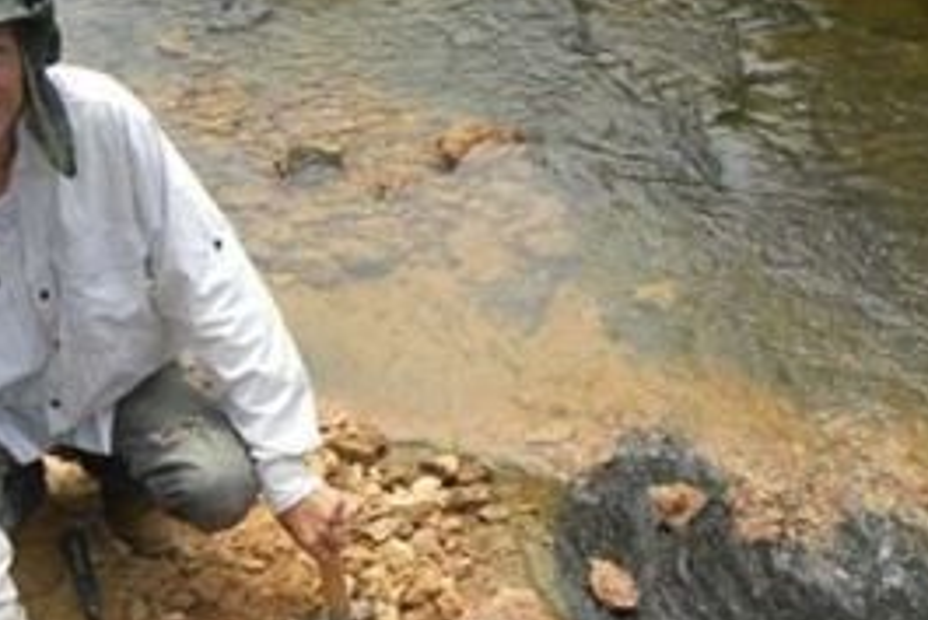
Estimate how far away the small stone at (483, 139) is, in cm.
552.3
